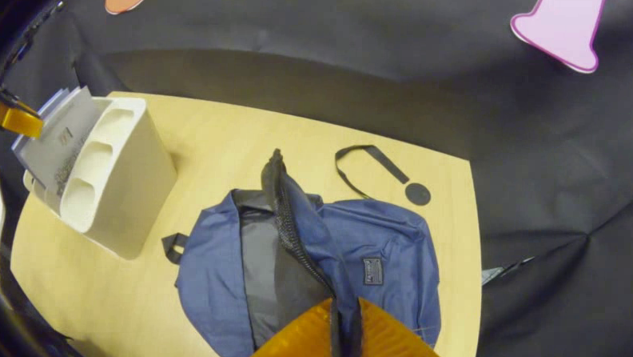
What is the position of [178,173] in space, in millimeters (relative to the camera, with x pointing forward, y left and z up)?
(512, 296, 21)

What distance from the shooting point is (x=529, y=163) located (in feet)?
1.550

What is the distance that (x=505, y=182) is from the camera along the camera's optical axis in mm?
546

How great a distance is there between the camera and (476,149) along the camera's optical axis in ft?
1.748

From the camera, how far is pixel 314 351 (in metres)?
0.080

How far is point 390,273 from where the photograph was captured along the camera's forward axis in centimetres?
35.5

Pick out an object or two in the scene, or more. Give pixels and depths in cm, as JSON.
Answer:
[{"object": "schoolbag", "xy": [310, 266], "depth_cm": 14.0}, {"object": "light wooden table", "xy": [220, 137], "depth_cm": 58.3}]

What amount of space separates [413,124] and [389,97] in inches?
3.76

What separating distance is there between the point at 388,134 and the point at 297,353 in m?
0.585

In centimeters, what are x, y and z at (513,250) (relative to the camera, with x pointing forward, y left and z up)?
(67.9, -66.6, -25.9)

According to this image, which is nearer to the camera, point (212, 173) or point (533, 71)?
point (533, 71)

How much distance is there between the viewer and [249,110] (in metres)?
0.649

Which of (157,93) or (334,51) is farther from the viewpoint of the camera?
(157,93)

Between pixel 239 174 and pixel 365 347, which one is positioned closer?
pixel 365 347

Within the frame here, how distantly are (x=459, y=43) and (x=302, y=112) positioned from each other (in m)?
0.391

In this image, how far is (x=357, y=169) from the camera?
535mm

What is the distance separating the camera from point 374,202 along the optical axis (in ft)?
1.367

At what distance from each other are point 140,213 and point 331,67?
463 millimetres
